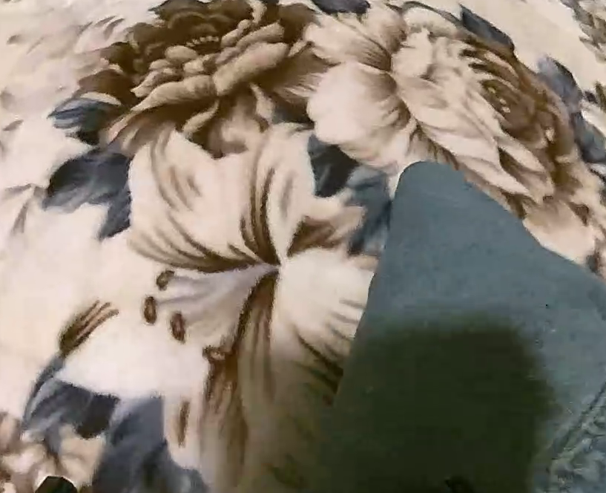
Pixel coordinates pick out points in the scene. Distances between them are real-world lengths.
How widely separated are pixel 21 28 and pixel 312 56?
0.238 meters

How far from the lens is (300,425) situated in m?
0.169

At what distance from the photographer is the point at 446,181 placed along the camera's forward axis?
0.223 m

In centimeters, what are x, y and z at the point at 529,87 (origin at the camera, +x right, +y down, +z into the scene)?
(16.4, -12.2, 29.2)

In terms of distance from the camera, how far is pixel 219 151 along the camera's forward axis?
0.763ft

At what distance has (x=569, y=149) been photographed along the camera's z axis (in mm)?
266

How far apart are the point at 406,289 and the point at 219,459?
0.103m

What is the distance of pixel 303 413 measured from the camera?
172 mm

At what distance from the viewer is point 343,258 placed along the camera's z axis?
0.208m

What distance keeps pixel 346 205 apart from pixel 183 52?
152mm

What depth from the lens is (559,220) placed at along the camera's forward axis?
235 millimetres

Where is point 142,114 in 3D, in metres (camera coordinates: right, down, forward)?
(-0.088, -0.078, 0.244)

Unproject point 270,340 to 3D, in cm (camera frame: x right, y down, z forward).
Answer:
(-1.3, 3.9, 18.6)

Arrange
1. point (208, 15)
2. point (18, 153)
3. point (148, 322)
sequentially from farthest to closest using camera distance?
point (208, 15)
point (18, 153)
point (148, 322)

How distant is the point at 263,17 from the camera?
0.971 ft

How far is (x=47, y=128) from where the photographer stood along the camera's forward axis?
0.780 ft

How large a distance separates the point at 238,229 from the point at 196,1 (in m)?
0.210

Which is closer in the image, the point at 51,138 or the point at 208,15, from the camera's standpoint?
the point at 51,138

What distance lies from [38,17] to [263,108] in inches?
9.07

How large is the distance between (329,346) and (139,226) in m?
0.104

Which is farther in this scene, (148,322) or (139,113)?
(139,113)

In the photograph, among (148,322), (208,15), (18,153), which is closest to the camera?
(148,322)
